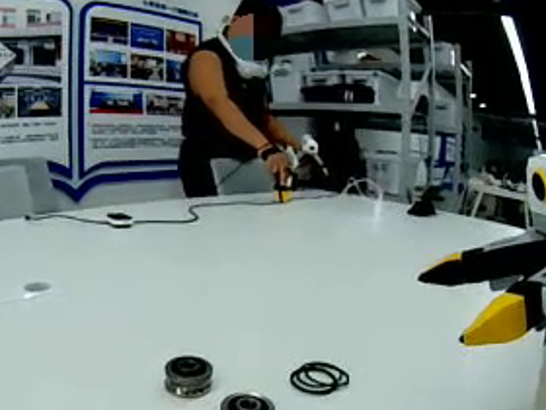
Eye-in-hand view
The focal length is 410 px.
[request] For the spot at pixel (168, 12) and the spot at pixel (465, 92), whose distance to the camera is larger?
[reply] The spot at pixel (465, 92)
[request] The spot at pixel (32, 313) closer than 100 centimeters to the lens? Yes or no?
[reply] Yes
[request] How far back from the lens is the spot at pixel (30, 313) (cm)? Roughly is fine.
[reply] About 42 centimeters
[request] Given the spot at pixel (326, 120) and the spot at pixel (402, 2), return the one closer to the camera.
[reply] The spot at pixel (402, 2)
